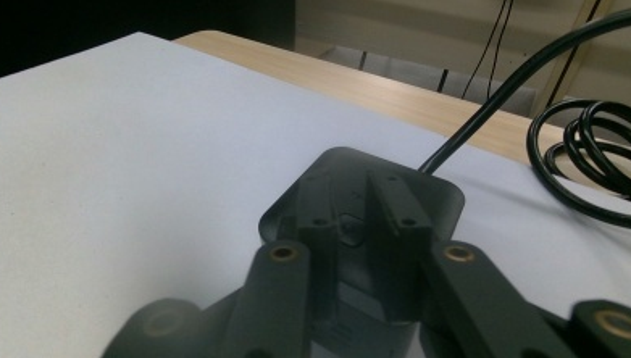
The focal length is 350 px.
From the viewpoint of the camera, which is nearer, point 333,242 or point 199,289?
point 333,242

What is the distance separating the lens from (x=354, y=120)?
271 mm

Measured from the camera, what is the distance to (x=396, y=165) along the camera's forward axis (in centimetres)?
13.0

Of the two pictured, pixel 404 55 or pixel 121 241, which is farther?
pixel 404 55

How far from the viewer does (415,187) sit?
0.130 meters

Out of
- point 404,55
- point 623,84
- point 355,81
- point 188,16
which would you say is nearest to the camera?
point 355,81

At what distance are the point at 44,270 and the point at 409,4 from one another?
134.7 cm

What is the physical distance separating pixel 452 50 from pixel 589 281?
4.099 feet

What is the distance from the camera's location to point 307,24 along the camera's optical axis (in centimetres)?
153.3

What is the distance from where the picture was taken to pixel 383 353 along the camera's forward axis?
114 millimetres

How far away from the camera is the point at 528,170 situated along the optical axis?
0.734ft

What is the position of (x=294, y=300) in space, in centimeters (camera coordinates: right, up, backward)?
(-0.3, -1.9, -5.5)

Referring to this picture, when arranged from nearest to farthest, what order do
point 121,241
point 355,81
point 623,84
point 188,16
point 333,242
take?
point 333,242
point 121,241
point 355,81
point 188,16
point 623,84

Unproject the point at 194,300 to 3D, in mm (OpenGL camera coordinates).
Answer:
(-55, -56, -160)

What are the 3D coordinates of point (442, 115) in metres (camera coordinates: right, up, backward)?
(0.114, 0.057, -0.312)

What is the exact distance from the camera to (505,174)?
0.220 metres

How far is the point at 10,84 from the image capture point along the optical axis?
32.9 cm

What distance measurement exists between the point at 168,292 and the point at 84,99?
23.1 cm

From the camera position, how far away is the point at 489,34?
3.781 ft

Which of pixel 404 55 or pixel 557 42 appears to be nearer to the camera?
pixel 557 42

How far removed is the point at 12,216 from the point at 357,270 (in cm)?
21.8

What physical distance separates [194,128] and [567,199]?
25.0 centimetres

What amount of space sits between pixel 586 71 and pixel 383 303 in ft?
4.400
